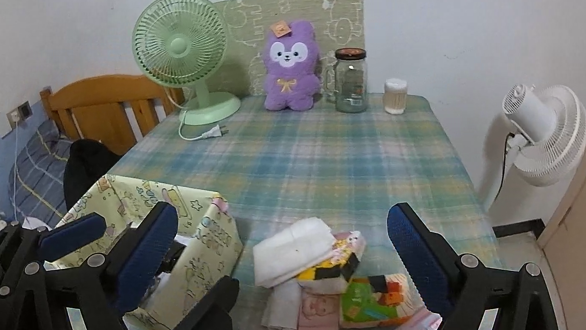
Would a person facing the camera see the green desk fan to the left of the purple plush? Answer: No
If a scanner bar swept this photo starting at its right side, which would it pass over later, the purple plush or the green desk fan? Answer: The green desk fan
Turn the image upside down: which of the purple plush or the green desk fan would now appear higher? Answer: The purple plush
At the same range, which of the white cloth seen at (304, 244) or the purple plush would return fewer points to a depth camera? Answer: The white cloth
